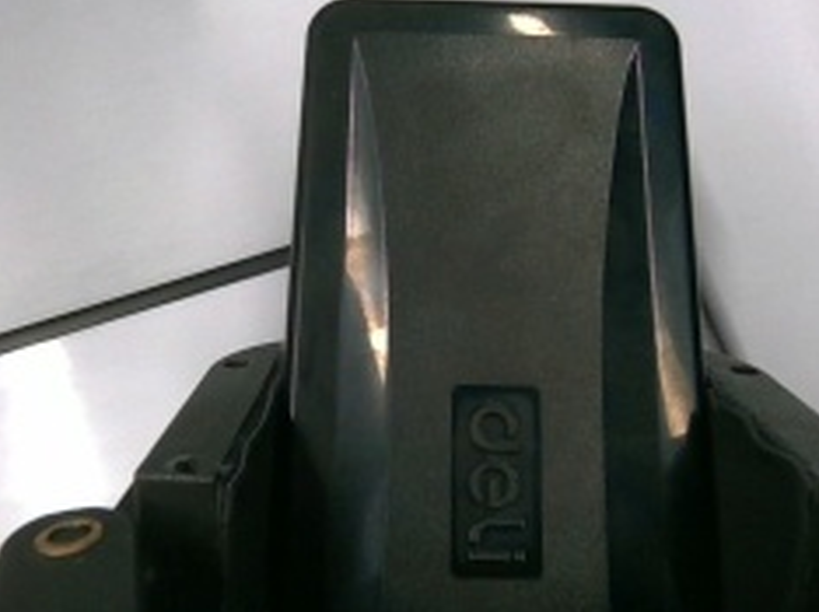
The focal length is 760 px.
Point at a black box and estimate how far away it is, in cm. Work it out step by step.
Pixel: (491, 396)
Edge pixels: (288, 381), (698, 381)
Size in pixels = 698 − 288 = 410 px
Real size ≈ 4.3 cm
Depth = focal length × real size ÷ size in pixels = 760 × 4.3 ÷ 410 = 8.0 cm
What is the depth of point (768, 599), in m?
0.067
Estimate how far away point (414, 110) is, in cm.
8.7
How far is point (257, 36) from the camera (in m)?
0.138
